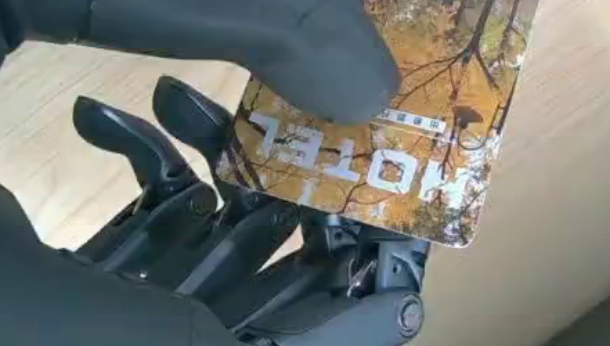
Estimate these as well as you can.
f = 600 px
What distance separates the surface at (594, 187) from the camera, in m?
0.364 meters.
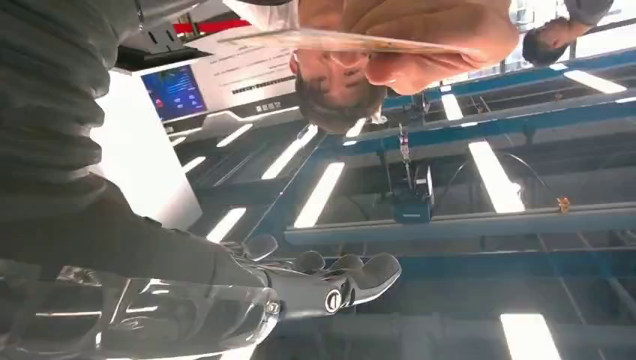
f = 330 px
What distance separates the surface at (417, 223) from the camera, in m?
2.470 meters.
